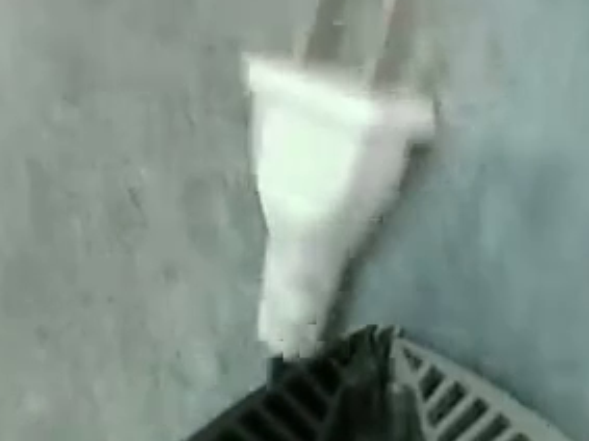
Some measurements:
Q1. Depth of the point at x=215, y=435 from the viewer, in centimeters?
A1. approx. 10.6 centimeters

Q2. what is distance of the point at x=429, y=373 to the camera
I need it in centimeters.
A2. approx. 11.6 centimeters

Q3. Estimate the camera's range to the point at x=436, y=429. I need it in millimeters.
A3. approx. 105 millimeters

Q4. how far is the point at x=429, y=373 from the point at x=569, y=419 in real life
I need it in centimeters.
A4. approx. 1.8 centimeters

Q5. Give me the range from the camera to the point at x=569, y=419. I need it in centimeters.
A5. approx. 11.3 centimeters

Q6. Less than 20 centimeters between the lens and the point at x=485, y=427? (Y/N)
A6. Y

